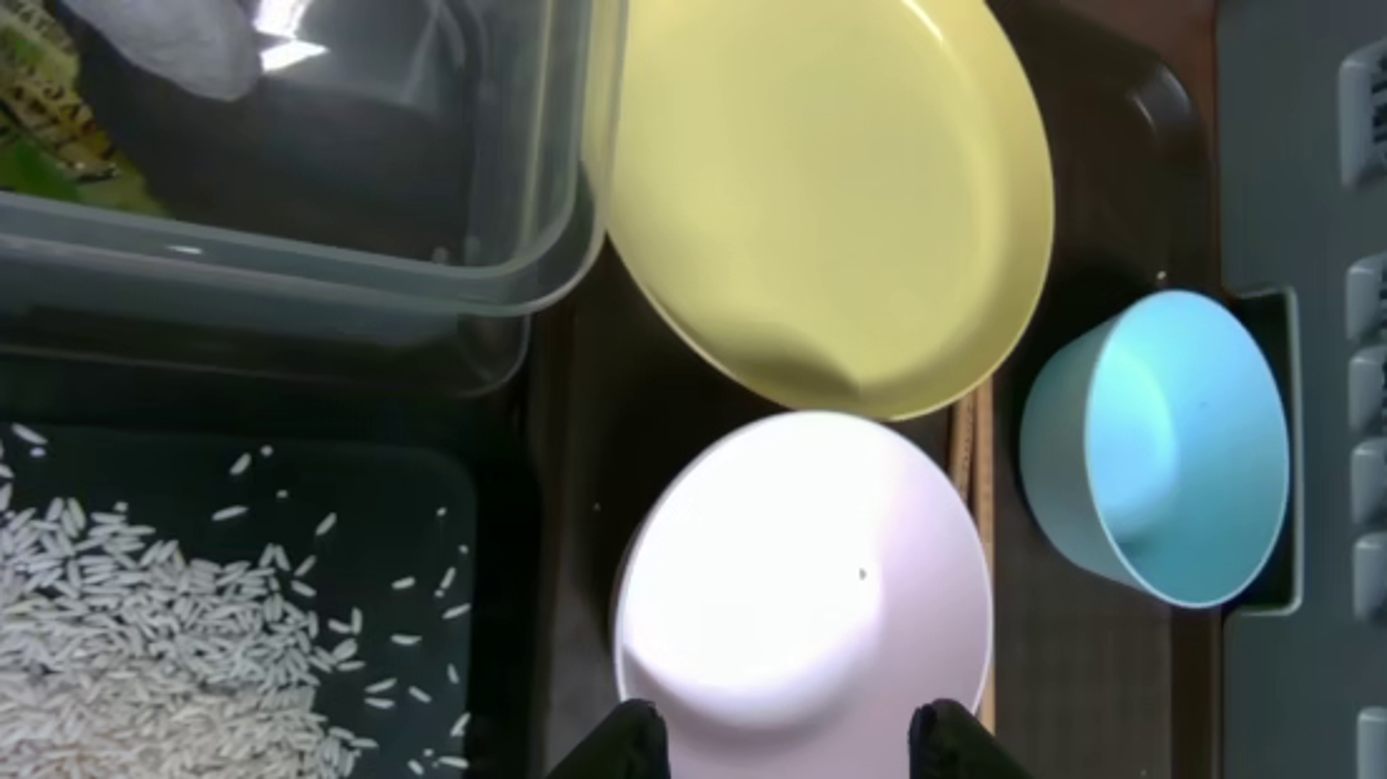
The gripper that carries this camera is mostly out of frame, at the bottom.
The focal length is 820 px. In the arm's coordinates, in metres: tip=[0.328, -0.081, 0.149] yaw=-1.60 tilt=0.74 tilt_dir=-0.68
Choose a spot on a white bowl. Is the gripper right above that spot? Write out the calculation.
White bowl: at (805, 594)
Going straight down, the gripper lands at: (513, 624)
Offset right in the image ≈ 0.095 m
Offset up in the image ≈ 0.007 m
Image right, in the arm's axes = (cos(yaw), sin(yaw)) = (cos(-1.60), sin(-1.60)) = (-0.029, -1.000)
Image up, in the arm's axes = (-sin(yaw), cos(yaw)) = (1.000, -0.029)
Move = offset right × image right + offset up × image up = 0.095 × (-0.029, -1.000) + 0.007 × (1.000, -0.029) = (0.004, -0.095) m
Target = tip + move = (0.328, -0.081) + (0.004, -0.095) = (0.332, -0.176) m
Length of the move = √(0.004² + (-0.095)²) = 0.095 m
Lined up (within 0.02 m)? 0.095 ≥ 0.02, so no
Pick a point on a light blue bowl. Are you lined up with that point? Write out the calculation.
Light blue bowl: at (1157, 423)
Going straight down, the gripper lands at: (513, 624)
Offset right in the image ≈ 0.266 m
Offset up in the image ≈ 0.079 m
Image right, in the arm's axes = (cos(yaw), sin(yaw)) = (cos(-1.60), sin(-1.60)) = (-0.029, -1.000)
Image up, in the arm's axes = (-sin(yaw), cos(yaw)) = (1.000, -0.029)
Move = offset right × image right + offset up × image up = 0.266 × (-0.029, -1.000) + 0.079 × (1.000, -0.029) = (0.071, -0.268) m
Target = tip + move = (0.328, -0.081) + (0.071, -0.268) = (0.399, -0.349) m
Length of the move = √(0.071² + (-0.268)²) = 0.277 m
Lined up (within 0.02 m)? 0.277 ≥ 0.02, so no
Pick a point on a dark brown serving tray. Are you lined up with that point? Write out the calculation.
Dark brown serving tray: at (1106, 657)
Going straight down, the gripper lands at: (513, 624)
Offset right in the image ≈ 0.240 m
Offset up in the image ≈ -0.021 m
Image right, in the arm's axes = (cos(yaw), sin(yaw)) = (cos(-1.60), sin(-1.60)) = (-0.029, -1.000)
Image up, in the arm's axes = (-sin(yaw), cos(yaw)) = (1.000, -0.029)
Move = offset right × image right + offset up × image up = 0.240 × (-0.029, -1.000) + (-0.021) × (1.000, -0.029) = (-0.028, -0.239) m
Target = tip + move = (0.328, -0.081) + (-0.028, -0.239) = (0.300, -0.320) m
Length of the move = √((-0.028)² + (-0.239)²) = 0.241 m
Lined up (within 0.02 m)? 0.241 ≥ 0.02, so no
